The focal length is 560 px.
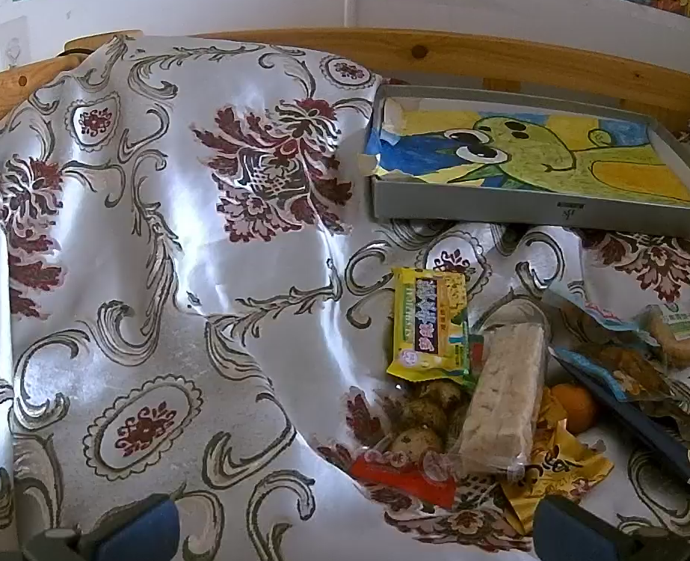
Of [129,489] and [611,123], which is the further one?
[611,123]

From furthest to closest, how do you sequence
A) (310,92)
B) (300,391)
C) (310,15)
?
1. (310,15)
2. (310,92)
3. (300,391)

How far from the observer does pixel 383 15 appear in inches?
27.56

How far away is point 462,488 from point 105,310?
25.6cm

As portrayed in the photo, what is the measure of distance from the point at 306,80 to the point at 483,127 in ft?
0.705

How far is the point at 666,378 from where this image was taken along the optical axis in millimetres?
365

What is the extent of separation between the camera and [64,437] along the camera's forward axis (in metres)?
0.269

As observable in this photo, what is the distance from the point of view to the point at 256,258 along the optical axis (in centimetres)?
42.4

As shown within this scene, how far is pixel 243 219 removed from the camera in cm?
44.6

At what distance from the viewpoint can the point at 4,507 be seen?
0.669ft

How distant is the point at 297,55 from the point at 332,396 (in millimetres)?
410

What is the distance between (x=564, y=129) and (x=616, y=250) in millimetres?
242

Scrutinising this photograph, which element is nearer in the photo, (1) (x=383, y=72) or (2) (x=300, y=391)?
(2) (x=300, y=391)

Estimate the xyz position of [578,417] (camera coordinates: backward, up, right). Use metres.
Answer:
(-0.314, -0.082, 0.145)

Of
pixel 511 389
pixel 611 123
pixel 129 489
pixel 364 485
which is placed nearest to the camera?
pixel 129 489

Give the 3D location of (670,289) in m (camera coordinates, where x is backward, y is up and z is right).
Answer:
(-0.418, 0.001, 0.278)

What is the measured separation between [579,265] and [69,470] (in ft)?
1.327

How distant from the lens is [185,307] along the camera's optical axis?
0.348 meters

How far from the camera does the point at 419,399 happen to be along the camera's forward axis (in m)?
0.333

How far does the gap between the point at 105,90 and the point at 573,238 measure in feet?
1.532

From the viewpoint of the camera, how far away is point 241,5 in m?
0.710

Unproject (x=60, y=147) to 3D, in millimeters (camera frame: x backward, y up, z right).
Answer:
(-428, 123, -245)

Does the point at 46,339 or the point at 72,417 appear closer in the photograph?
the point at 72,417
